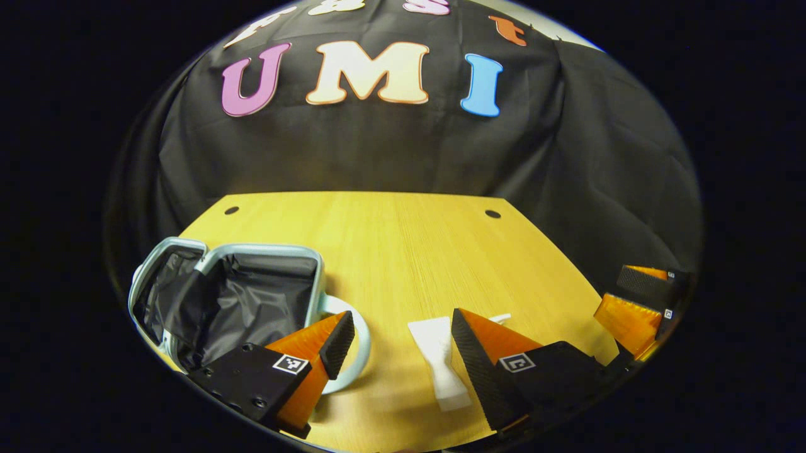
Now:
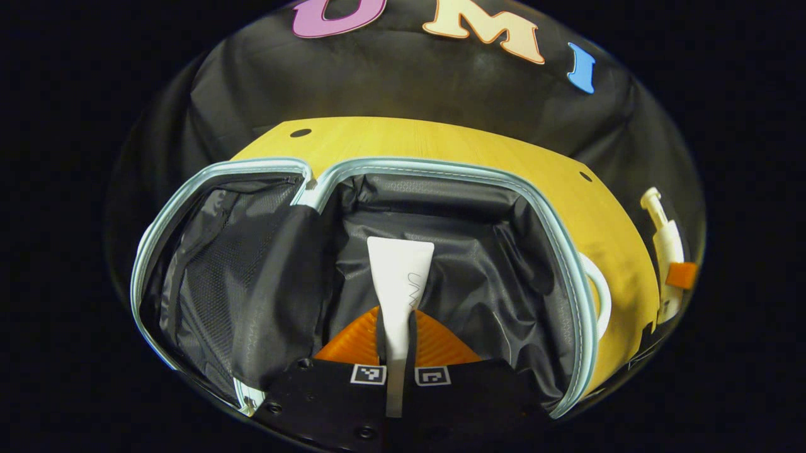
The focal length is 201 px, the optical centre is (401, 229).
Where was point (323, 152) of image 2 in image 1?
[240, 228]
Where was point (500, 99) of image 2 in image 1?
[389, 155]
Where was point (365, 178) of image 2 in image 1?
[233, 256]
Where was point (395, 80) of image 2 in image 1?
[296, 156]
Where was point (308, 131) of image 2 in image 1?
[237, 208]
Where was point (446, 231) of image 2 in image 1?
[275, 287]
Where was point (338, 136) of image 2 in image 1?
[253, 212]
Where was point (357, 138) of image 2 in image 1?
[263, 214]
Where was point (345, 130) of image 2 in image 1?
[260, 206]
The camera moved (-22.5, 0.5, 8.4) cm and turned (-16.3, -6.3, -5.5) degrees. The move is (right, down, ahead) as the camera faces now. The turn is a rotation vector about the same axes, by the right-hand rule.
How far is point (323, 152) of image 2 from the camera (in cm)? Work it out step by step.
Match in image 1: (240, 228)
Lens distortion: too large to triangulate
Depth ≈ 33.6 cm
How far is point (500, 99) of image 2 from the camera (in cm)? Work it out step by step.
Match in image 1: (389, 155)
Lens distortion: too large to triangulate
Depth ≈ 39.9 cm
